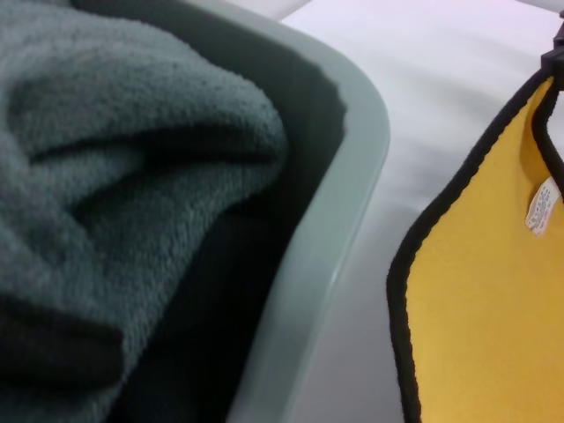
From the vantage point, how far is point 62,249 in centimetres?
8.7

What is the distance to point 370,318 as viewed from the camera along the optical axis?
323mm

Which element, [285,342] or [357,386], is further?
[357,386]

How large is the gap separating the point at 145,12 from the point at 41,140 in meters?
0.085

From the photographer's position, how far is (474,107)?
20.27 inches

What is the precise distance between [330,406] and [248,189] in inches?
7.23

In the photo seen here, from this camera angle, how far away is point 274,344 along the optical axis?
0.289 feet

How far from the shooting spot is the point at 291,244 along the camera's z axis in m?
0.093

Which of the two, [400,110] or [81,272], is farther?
[400,110]

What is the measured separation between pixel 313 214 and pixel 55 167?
0.151 ft

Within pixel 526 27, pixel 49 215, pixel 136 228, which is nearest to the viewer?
pixel 49 215

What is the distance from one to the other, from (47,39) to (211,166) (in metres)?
0.044

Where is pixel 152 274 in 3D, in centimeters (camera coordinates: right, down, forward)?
(-2.6, 1.3, 11.4)

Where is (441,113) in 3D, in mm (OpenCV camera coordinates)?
(153, -93, 499)

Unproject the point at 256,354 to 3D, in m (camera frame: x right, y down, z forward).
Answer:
(-0.003, 0.024, 0.092)

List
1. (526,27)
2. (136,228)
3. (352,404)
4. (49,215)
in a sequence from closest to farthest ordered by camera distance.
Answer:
(49,215)
(136,228)
(352,404)
(526,27)

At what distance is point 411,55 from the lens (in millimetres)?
580

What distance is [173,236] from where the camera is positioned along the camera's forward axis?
0.388ft

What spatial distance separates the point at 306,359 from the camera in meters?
0.087

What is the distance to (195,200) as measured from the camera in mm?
125

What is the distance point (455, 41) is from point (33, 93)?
1.986 feet

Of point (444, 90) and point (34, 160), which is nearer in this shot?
point (34, 160)
